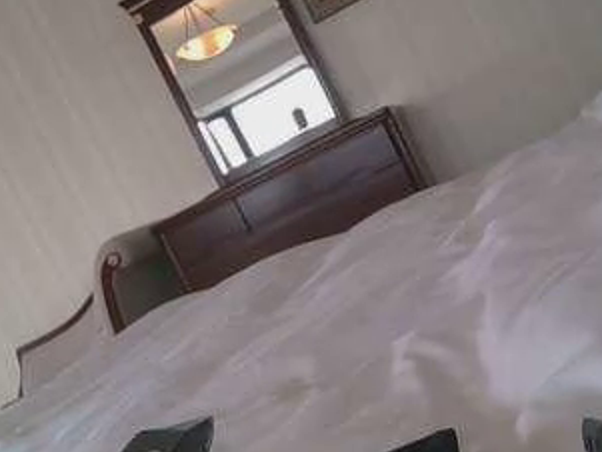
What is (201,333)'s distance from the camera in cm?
107.5

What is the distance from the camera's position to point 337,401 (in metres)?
0.510

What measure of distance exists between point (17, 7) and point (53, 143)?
657 mm

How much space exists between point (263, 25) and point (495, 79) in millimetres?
1077

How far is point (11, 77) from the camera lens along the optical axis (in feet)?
12.890

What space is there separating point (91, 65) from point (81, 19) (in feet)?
0.708

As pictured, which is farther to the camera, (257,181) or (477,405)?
(257,181)

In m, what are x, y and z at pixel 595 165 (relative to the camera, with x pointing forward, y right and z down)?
(0.848, 0.326, -0.068)

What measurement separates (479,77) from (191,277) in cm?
154.5

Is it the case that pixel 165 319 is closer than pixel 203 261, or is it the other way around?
pixel 165 319

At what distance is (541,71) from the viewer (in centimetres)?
341.6

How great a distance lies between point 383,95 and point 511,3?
688 mm

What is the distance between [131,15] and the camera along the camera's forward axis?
3.680 m

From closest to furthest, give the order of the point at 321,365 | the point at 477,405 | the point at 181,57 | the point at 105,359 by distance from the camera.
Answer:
1. the point at 477,405
2. the point at 321,365
3. the point at 105,359
4. the point at 181,57

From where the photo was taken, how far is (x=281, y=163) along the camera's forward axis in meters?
3.250

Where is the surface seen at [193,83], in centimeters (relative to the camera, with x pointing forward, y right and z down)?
(372.4, -49.4, -66.2)

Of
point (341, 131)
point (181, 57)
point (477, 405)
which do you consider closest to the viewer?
point (477, 405)

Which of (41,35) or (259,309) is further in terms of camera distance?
(41,35)

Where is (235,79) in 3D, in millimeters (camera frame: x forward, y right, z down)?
(3688, -297, -677)

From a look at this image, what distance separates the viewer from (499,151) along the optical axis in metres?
3.484

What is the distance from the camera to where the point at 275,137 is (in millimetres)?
3691

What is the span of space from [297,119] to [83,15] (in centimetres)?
113.2

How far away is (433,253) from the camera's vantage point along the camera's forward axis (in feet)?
2.688
